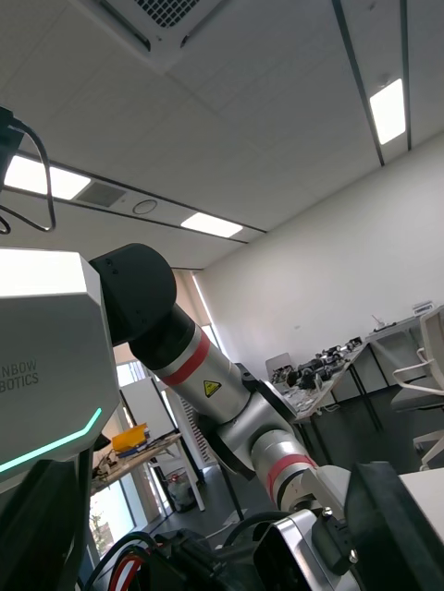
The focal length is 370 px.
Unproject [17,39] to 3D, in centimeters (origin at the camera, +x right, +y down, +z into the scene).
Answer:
(-82.6, -106.7, 148.8)

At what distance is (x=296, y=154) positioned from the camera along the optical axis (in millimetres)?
3394

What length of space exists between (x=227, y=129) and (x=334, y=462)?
2837mm

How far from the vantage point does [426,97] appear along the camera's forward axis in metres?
3.322

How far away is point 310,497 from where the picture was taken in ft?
1.133

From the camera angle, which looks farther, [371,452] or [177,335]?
[371,452]

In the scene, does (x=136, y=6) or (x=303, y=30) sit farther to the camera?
(x=303, y=30)

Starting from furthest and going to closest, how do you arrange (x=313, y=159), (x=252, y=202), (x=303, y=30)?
(x=252, y=202)
(x=313, y=159)
(x=303, y=30)

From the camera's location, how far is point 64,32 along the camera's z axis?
1.533 metres

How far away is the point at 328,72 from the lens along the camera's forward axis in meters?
2.454

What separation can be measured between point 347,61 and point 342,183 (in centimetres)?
223.9

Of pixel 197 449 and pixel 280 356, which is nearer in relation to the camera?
pixel 197 449

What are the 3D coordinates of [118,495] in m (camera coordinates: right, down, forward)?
(-0.901, 1.835, 3.318)

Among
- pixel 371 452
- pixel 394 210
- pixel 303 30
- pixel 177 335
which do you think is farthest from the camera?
pixel 394 210

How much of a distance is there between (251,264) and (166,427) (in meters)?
2.624

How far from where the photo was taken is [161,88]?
2.024 meters

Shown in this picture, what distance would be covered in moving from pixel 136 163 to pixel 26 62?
103.9 cm

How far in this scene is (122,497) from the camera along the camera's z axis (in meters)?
3.334

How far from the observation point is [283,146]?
315.6cm

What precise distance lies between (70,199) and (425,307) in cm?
397.3

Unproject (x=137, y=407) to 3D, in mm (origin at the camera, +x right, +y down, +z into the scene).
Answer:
(-824, 1157, 3766)

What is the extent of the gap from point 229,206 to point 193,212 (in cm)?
43.0

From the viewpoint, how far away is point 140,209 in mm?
3238
